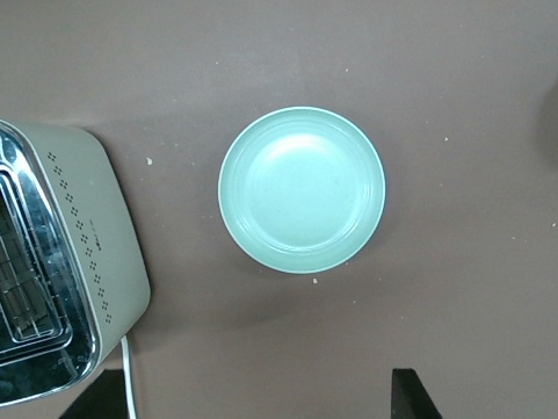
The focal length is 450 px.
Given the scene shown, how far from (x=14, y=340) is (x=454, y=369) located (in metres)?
0.512

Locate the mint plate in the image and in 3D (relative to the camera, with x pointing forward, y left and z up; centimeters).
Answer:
[302, 189], at (55.2, -2.9, 2.4)

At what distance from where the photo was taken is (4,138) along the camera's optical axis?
37.3 cm

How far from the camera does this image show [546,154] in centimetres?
55.2

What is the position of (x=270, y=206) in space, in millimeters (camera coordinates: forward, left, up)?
(555, 10, 4)

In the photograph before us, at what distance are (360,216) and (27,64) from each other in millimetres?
441

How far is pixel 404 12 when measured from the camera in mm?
531

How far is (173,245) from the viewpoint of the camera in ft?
1.866

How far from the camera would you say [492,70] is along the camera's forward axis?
1.768ft

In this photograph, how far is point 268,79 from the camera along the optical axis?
0.542 meters

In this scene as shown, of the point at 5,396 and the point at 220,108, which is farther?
the point at 220,108

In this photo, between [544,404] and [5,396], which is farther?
[544,404]

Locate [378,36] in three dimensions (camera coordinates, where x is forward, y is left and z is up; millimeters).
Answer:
(535, -120, 208)

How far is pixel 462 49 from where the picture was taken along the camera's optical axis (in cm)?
53.6

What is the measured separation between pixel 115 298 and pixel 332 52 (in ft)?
1.210

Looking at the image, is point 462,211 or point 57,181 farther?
point 462,211

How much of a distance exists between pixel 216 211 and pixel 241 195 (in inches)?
1.60

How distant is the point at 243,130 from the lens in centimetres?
55.0
